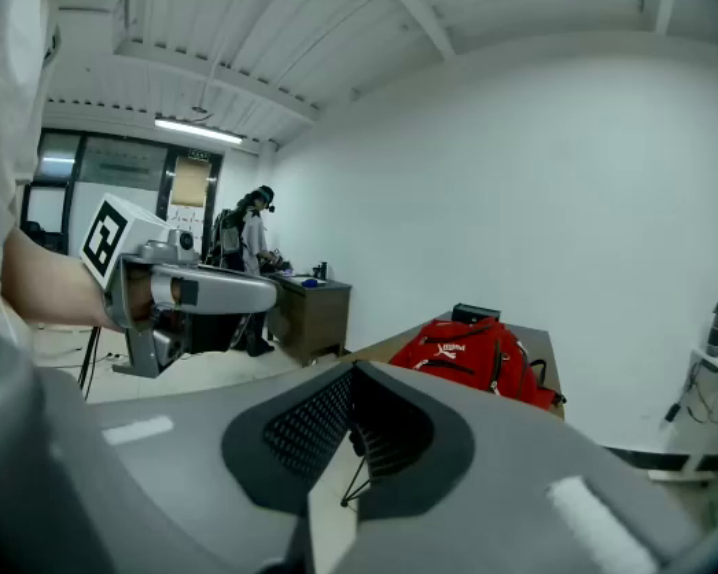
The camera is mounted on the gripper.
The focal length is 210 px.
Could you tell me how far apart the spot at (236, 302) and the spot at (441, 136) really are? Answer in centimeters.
Close to 163.9 centimeters.
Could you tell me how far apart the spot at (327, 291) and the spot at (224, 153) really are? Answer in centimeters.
Close to 376.7 centimeters.
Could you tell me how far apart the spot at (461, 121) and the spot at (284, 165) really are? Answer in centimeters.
Close to 279.4 centimeters.
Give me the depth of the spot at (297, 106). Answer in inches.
I'd estimate 79.2 inches.
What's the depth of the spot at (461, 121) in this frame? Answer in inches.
41.7 inches or so.
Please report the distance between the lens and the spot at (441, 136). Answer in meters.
Maybe 1.185 meters.
